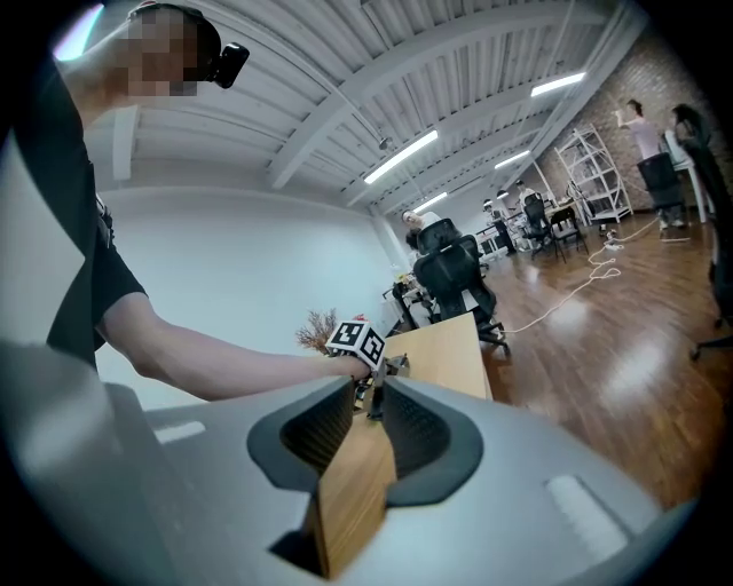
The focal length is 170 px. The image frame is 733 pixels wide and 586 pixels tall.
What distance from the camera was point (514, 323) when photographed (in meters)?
1.47

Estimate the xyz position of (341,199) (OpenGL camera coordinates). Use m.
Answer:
(-0.528, 1.917, -3.299)

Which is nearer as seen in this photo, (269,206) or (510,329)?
(510,329)

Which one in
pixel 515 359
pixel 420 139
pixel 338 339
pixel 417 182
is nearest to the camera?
pixel 338 339

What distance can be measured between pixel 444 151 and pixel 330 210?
3.05m

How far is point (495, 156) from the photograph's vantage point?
11.589 ft

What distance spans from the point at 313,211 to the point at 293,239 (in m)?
0.81

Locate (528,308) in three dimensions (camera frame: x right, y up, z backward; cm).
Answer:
(180.7, -18.1, -152.1)

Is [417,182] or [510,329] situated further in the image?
[417,182]

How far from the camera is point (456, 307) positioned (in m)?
1.30

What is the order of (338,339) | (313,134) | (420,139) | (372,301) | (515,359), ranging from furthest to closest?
(372,301), (420,139), (313,134), (515,359), (338,339)

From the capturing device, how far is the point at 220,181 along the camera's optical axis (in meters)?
1.29

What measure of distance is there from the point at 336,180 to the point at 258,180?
152.8 centimetres

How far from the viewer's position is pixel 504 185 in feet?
12.71

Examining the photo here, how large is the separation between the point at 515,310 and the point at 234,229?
319.8 centimetres

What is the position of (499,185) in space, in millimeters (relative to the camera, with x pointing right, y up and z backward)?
(3959, 3187, -3931)

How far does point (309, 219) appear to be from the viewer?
243.6 cm

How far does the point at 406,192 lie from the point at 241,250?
4.20m

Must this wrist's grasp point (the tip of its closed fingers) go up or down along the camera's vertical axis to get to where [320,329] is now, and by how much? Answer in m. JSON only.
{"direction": "down", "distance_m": 0.099}

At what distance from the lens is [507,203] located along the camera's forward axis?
4.02 meters

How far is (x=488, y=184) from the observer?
13.251 feet

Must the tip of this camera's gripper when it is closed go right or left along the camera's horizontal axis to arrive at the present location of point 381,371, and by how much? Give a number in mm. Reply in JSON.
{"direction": "right", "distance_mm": 34}

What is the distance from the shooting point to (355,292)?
2.76 metres

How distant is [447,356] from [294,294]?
174.3 centimetres

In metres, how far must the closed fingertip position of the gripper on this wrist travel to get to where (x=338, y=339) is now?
0.20

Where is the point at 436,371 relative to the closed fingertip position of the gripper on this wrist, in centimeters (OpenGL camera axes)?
(18.6, -15.1, -29.9)

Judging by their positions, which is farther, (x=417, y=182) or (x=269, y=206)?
(x=417, y=182)
